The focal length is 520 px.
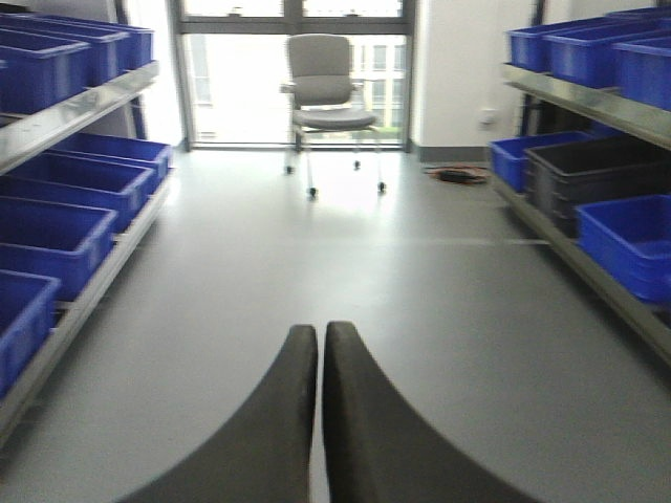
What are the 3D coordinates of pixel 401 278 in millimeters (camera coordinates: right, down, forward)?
(322, 209, 2142)

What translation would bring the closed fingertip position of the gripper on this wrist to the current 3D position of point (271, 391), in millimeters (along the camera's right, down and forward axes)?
(-9, -3, -34)

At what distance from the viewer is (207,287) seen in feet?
6.843

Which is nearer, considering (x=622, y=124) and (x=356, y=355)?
(x=356, y=355)

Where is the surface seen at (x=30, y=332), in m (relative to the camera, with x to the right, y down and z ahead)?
(-0.716, 0.257, 1.276)

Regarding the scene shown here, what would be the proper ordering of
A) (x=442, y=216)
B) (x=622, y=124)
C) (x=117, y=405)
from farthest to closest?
1. (x=442, y=216)
2. (x=622, y=124)
3. (x=117, y=405)

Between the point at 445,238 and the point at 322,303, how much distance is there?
0.842m

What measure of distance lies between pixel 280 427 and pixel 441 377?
1.591m

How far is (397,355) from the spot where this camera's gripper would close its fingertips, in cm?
160.6

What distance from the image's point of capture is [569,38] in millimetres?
1959

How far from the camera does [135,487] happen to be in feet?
3.945

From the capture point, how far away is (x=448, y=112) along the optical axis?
363.1 cm

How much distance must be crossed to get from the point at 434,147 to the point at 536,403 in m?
2.524

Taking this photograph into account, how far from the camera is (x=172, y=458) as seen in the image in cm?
128.5

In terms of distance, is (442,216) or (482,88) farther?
(482,88)

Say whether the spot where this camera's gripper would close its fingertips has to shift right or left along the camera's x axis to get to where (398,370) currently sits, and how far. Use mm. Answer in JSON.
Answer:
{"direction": "right", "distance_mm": 233}

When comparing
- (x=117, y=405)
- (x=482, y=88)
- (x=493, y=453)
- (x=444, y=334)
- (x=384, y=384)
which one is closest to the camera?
(x=384, y=384)

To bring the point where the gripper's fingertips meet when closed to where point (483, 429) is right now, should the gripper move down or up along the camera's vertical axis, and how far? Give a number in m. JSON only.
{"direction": "down", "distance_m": 0.500}

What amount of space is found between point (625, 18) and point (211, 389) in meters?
2.244

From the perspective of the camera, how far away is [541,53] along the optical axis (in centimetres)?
217.9

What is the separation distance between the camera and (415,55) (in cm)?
370.4

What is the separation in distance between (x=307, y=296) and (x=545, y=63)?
138.7 cm

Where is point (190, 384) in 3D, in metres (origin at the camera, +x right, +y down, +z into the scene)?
(-0.395, 0.465, 1.544)

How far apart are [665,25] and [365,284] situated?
5.026ft

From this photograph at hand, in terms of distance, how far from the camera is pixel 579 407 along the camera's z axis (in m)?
1.441

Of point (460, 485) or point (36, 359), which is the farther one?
point (36, 359)

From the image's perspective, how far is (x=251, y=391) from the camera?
1512mm
